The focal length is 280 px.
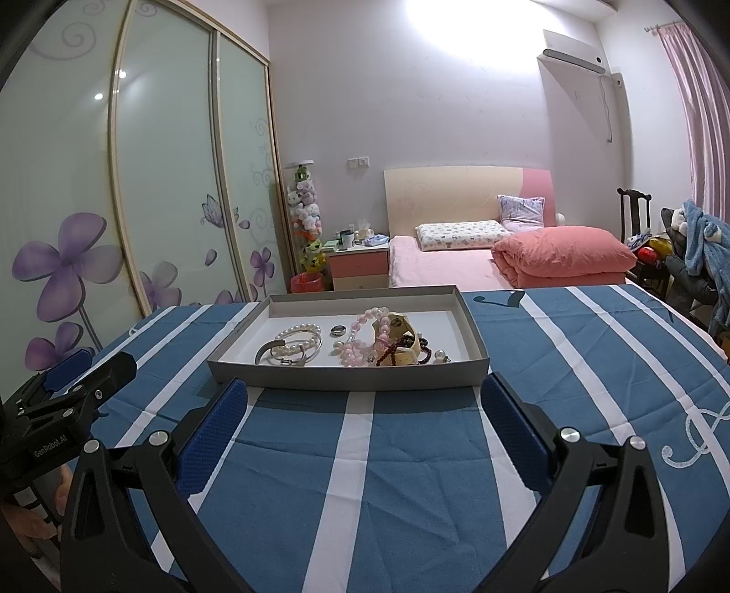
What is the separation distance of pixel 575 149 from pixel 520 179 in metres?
0.772

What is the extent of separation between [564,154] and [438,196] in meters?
1.341

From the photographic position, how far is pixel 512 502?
0.141m

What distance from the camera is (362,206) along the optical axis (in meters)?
2.263

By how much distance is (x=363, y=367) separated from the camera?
272 millimetres

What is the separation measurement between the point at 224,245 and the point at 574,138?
3.025 m

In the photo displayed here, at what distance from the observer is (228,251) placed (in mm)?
1545

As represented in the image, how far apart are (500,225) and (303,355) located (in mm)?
2106

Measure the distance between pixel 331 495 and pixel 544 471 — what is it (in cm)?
17.8

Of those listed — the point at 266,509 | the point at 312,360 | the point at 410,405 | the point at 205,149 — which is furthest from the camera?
the point at 205,149

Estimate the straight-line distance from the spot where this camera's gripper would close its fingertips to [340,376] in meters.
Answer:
0.159

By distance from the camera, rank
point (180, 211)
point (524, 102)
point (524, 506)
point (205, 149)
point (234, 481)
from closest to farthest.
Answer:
point (524, 506)
point (234, 481)
point (180, 211)
point (205, 149)
point (524, 102)

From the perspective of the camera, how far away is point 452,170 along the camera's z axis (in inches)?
79.53

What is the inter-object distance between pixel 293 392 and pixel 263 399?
3.5 centimetres

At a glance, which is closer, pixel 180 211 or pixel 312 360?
pixel 312 360

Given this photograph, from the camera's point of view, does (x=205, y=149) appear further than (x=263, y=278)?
No

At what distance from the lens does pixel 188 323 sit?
498 millimetres

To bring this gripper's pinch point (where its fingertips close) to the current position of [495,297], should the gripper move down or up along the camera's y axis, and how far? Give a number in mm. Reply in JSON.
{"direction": "up", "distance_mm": 35}

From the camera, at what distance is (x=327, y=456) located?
211mm

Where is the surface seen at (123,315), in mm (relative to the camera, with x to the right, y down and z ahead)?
(-874, 72, 739)

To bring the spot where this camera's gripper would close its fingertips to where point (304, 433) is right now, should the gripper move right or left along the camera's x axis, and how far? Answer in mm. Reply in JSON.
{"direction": "left", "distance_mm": 58}

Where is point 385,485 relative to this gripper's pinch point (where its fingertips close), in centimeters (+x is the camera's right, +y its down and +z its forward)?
(1.5, 10.8, 5.0)

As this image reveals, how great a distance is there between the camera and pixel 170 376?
32.8 centimetres

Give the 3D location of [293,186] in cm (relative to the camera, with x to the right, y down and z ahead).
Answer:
(-56.9, -87.3, 207.3)

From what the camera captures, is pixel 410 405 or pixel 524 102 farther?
pixel 524 102

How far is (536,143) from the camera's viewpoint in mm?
1852

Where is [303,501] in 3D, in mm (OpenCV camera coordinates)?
(-47, 157, 169)
